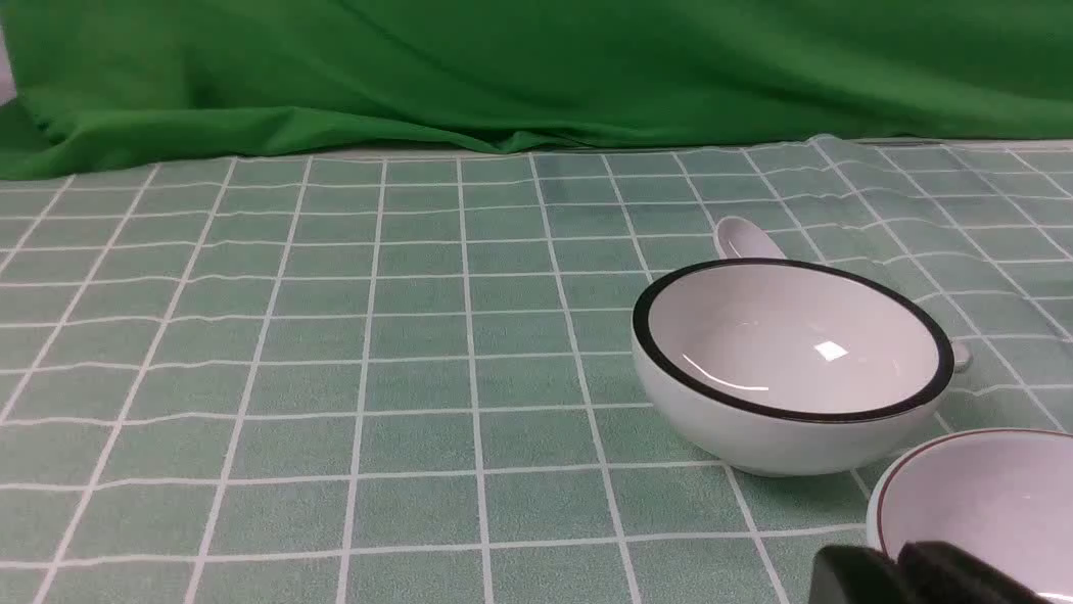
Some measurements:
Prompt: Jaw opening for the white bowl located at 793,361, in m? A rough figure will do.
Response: Best guess: 0.11 metres.

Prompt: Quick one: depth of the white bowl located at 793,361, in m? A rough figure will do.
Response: It's about 0.37 metres away.

